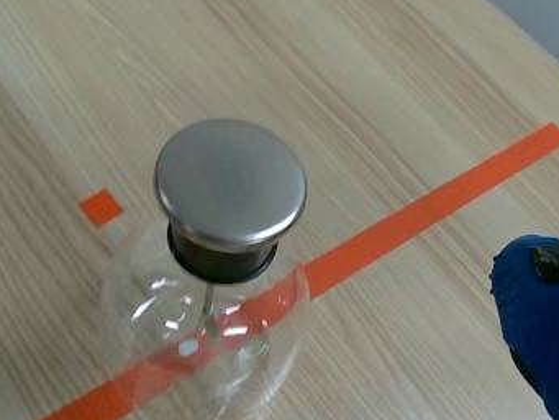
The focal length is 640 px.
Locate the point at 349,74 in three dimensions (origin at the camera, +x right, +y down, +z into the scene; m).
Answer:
(0.051, -0.098, 0.472)

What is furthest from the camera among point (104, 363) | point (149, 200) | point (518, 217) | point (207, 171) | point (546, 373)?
point (518, 217)

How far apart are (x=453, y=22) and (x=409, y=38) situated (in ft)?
0.17

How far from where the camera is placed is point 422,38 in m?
0.51

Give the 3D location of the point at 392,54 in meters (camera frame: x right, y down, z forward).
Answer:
(0.086, -0.117, 0.493)

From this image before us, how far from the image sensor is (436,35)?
51.7 cm

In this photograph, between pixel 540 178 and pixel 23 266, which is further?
pixel 540 178

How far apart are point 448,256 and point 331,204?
0.08 meters

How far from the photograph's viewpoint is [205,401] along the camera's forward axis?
27.6 cm

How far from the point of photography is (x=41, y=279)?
33.7 centimetres

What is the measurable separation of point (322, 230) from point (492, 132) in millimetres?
166

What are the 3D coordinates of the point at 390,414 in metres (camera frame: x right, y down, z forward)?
(0.058, 0.107, 0.330)

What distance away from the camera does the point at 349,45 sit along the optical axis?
0.49m

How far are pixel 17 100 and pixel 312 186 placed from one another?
18.9 centimetres

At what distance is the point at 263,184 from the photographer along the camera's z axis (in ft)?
0.68

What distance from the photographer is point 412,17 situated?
1.722ft

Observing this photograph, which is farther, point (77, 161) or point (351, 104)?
point (351, 104)

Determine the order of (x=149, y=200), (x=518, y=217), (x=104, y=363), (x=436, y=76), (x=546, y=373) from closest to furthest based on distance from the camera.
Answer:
(x=546, y=373) < (x=104, y=363) < (x=149, y=200) < (x=518, y=217) < (x=436, y=76)

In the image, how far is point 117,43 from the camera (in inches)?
17.48

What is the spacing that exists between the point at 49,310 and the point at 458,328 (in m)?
0.23

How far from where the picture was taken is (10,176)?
369 millimetres

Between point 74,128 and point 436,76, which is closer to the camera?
point 74,128

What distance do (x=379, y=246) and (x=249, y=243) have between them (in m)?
0.21
